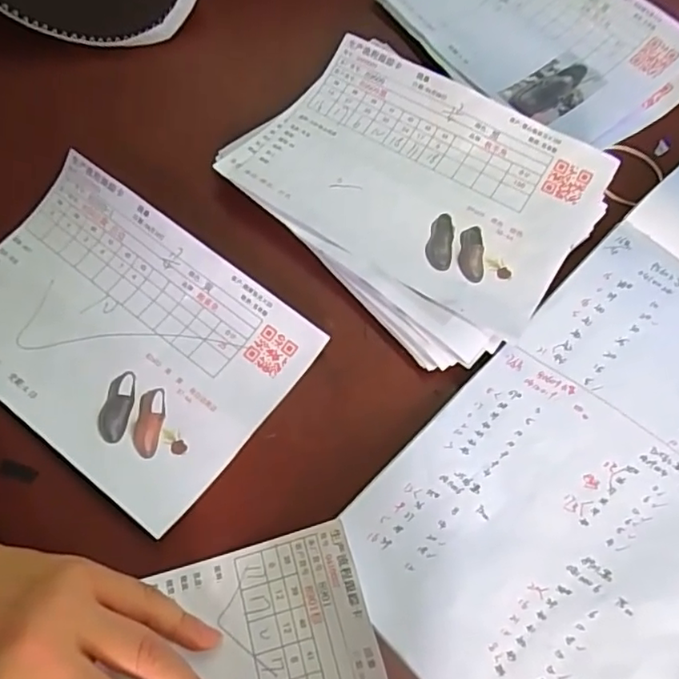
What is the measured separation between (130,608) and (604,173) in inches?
14.43

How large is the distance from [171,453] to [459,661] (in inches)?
7.26

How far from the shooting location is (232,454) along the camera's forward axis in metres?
0.33

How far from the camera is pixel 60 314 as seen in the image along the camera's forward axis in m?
0.36

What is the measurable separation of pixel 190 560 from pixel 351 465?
0.319 feet

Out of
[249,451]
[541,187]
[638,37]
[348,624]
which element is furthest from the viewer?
[638,37]

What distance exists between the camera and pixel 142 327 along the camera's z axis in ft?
1.18

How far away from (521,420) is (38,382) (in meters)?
0.28

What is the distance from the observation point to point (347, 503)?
31.6cm

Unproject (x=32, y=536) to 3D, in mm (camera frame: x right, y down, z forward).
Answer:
(-159, 102, 306)

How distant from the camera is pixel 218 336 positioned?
36.0cm

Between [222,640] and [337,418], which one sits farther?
[337,418]

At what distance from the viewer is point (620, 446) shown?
13.17 inches

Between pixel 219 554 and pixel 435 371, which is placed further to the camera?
pixel 435 371

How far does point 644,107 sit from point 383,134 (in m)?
0.20

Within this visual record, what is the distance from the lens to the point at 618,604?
0.30 metres

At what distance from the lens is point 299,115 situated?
411 millimetres

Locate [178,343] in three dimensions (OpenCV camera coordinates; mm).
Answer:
(-98, 2, 358)

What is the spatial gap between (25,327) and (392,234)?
0.23 meters

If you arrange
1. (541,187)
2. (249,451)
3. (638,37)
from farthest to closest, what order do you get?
(638,37), (541,187), (249,451)

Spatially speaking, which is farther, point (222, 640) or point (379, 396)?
point (379, 396)

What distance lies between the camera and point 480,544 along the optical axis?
31.4 centimetres

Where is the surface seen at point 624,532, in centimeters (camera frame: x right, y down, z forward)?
(15.4, 10.4, 31.8)
